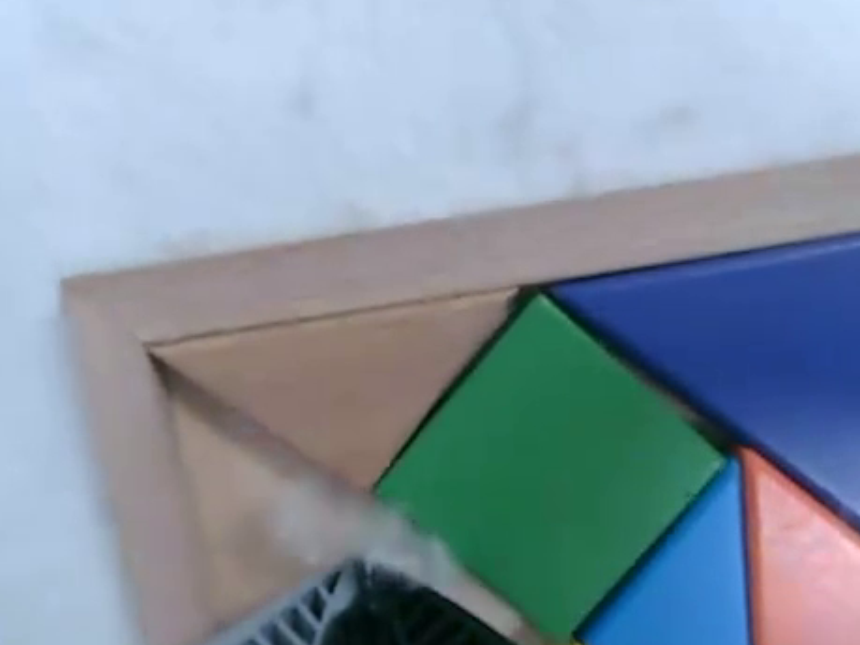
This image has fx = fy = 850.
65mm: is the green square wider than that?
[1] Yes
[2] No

[2]

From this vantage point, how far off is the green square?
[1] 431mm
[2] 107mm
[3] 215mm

[2]

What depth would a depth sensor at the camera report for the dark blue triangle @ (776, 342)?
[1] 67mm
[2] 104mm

[2]

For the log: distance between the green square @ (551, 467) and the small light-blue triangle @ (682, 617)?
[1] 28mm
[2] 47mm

[1]

